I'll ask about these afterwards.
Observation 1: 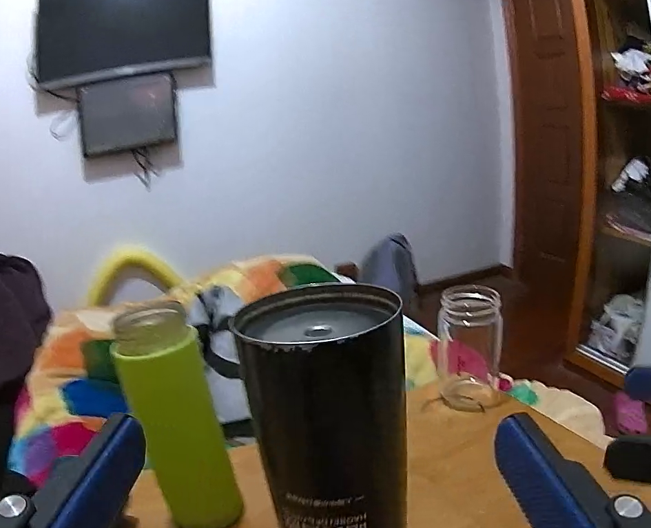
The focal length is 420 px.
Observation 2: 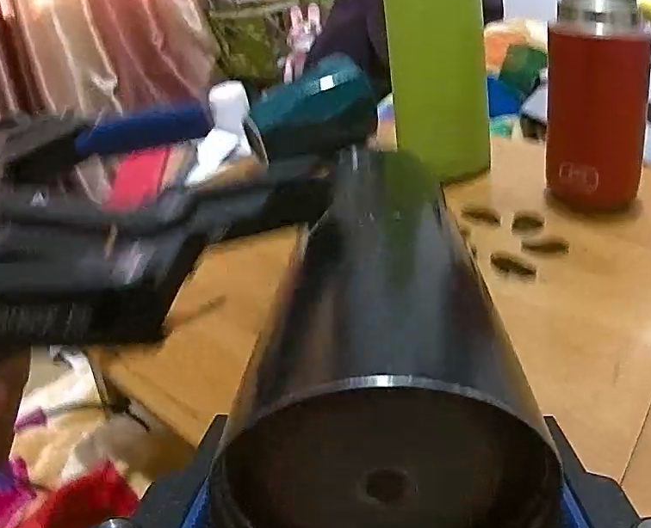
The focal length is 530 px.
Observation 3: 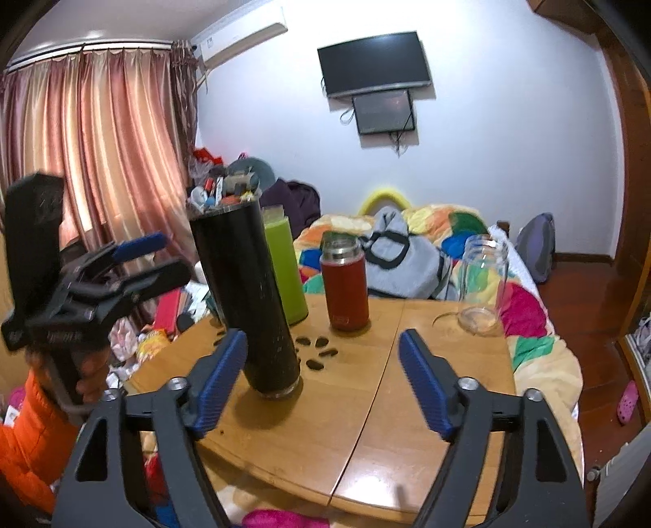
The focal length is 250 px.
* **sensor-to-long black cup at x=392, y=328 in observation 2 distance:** 9 centimeters
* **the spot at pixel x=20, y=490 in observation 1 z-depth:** 40 centimeters
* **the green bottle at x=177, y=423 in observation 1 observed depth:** 26 centimeters
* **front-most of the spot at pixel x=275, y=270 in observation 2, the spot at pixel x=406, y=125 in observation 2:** the spot at pixel x=275, y=270 in observation 2
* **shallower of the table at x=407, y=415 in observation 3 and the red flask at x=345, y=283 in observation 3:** the table
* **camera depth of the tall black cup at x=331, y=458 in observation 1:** 14 centimeters
